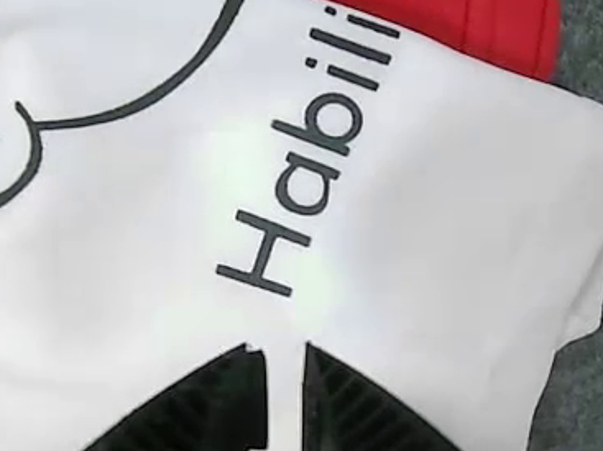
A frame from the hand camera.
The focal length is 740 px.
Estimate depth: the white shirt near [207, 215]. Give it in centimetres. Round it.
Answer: 17 cm
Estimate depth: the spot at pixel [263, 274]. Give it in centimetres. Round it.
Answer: 17 cm
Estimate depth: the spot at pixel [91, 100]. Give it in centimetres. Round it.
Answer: 16 cm
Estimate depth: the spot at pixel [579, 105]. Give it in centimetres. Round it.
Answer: 17 cm
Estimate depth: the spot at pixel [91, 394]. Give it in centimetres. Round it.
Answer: 17 cm
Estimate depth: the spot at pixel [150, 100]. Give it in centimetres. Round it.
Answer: 17 cm
